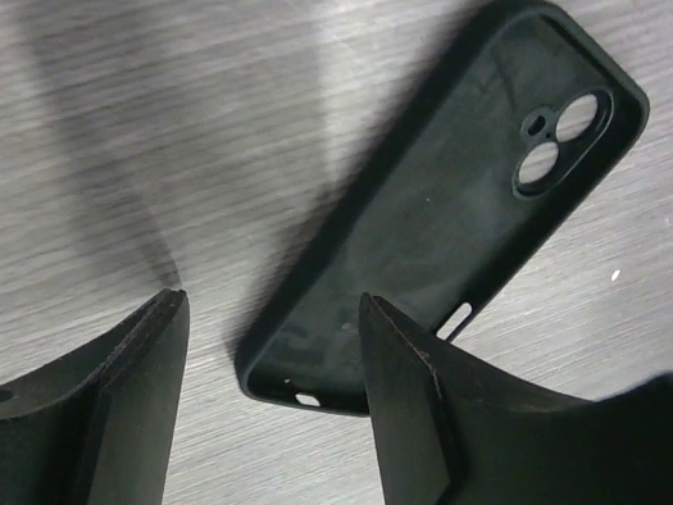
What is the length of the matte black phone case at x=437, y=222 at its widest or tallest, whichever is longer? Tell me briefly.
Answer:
15.5 cm.
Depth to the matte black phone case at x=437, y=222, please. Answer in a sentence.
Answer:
The matte black phone case at x=437, y=222 sits about 16.7 cm away.
